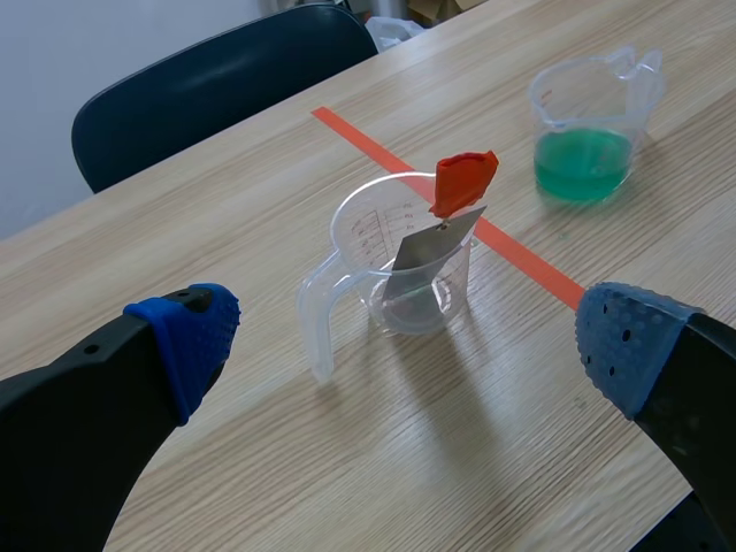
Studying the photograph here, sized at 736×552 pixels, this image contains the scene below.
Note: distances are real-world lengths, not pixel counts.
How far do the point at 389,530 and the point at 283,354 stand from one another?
0.146 m

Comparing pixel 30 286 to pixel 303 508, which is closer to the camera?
pixel 303 508

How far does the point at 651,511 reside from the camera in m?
0.235

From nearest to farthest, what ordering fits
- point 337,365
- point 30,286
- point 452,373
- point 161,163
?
point 452,373
point 337,365
point 30,286
point 161,163

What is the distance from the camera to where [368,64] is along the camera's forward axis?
62.6cm

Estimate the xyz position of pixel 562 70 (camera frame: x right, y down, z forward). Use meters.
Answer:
(0.157, -0.176, 0.368)

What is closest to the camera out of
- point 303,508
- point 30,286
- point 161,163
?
point 303,508

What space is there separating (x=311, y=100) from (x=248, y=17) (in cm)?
130.6

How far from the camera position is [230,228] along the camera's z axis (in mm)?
453

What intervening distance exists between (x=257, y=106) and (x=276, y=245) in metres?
0.300

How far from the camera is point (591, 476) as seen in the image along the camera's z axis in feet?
0.821

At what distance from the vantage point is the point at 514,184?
412 millimetres

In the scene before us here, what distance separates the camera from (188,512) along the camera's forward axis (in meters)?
0.280

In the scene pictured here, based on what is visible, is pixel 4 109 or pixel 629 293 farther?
pixel 4 109

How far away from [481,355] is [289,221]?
23.2cm

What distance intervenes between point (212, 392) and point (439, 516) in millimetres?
183

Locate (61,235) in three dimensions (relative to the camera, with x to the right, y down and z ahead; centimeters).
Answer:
(-34.9, -5.6, 50.3)

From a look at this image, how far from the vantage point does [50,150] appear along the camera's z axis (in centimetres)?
87.4

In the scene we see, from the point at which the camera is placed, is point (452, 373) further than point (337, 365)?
No

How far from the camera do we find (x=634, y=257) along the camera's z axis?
33.7cm

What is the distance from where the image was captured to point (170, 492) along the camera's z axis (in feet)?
0.953

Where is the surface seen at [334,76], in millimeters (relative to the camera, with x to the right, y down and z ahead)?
(-52, -289, 622)

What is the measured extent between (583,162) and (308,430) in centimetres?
28.8
